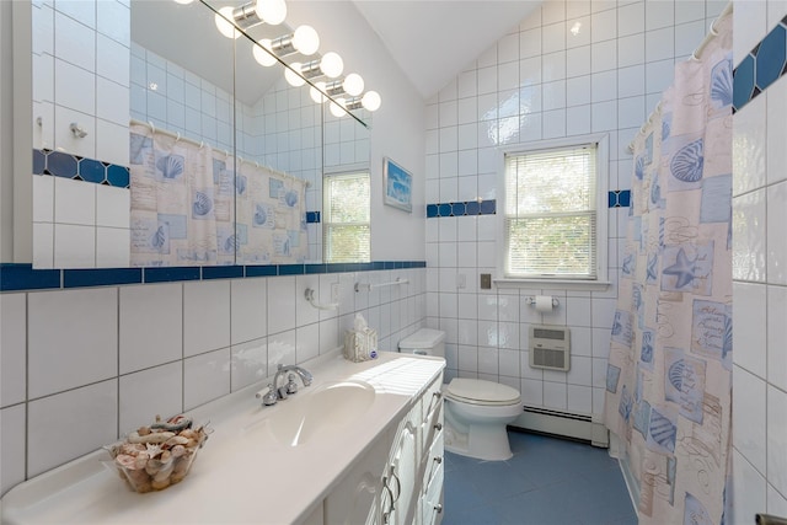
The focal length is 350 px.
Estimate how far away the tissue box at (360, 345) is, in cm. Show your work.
Opposite edges: (360, 330), (360, 362)
True size ≈ 14.4 cm
Apparent size = 362 - 330 = 32 px
Depth = focal length · true size / apparent size = 350 · 14.4 / 32 = 157.5 cm
